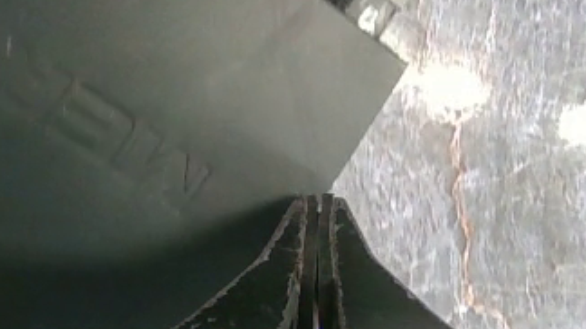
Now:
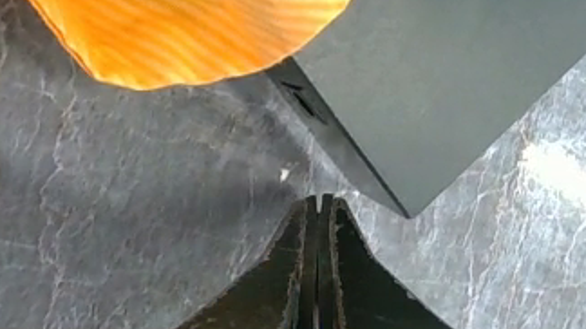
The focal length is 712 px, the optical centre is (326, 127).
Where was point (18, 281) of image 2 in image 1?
out of view
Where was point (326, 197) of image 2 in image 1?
on the gripper
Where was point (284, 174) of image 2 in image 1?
out of view
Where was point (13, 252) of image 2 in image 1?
out of view
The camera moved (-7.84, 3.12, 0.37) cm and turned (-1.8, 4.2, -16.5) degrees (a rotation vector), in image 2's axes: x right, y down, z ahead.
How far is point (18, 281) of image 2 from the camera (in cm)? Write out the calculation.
Match in image 1: out of view, so can't triangulate
Estimated depth ≈ 13.8 cm
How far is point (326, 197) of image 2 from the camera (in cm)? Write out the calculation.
Match in image 1: it moves with the camera, so can't triangulate
Estimated depth ≈ 15.0 cm
